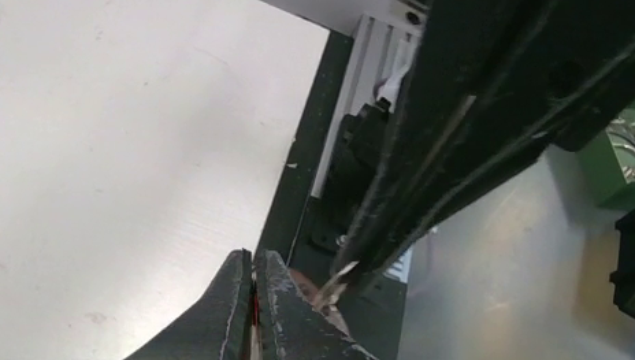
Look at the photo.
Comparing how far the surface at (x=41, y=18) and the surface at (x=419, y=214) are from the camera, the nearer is the surface at (x=419, y=214).
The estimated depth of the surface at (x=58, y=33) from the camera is 67.0 cm.
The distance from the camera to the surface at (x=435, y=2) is 14.7 cm.
